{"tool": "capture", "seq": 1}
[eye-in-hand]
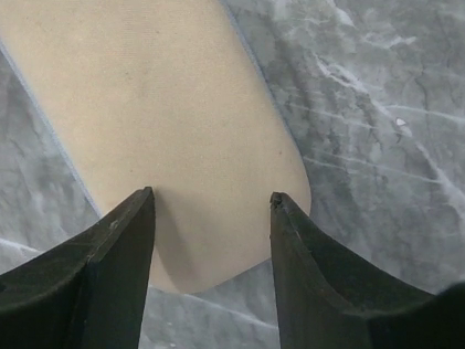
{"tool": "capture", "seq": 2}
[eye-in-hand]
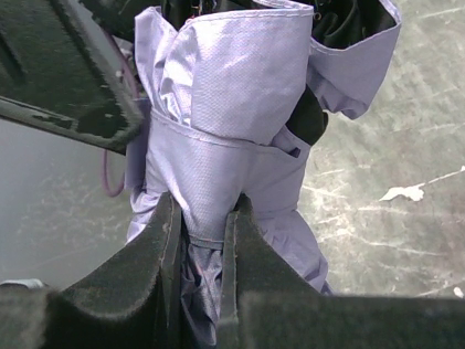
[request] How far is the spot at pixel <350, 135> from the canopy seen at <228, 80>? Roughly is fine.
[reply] 33 centimeters
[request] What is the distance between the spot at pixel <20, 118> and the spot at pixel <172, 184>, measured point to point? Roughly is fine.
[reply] 5 centimeters
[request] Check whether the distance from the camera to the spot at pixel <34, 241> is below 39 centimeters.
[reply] No
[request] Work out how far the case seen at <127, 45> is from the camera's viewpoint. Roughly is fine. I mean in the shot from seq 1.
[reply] 14 centimeters
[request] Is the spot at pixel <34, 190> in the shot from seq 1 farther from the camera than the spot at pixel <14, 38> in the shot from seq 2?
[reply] Yes
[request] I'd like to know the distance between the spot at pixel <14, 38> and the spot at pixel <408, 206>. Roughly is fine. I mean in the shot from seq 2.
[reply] 33 centimeters
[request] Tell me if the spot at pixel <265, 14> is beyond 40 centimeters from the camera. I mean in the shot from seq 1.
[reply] No
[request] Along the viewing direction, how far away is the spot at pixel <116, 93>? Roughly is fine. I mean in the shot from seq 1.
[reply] 15 centimeters
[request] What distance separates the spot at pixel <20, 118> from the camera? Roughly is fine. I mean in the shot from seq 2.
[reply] 14 centimeters
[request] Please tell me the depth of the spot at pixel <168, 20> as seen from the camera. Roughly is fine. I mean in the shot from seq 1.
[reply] 14 centimeters
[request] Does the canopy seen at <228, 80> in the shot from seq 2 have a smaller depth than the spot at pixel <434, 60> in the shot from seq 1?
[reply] Yes
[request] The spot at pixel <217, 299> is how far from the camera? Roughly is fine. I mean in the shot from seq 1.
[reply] 21 centimeters
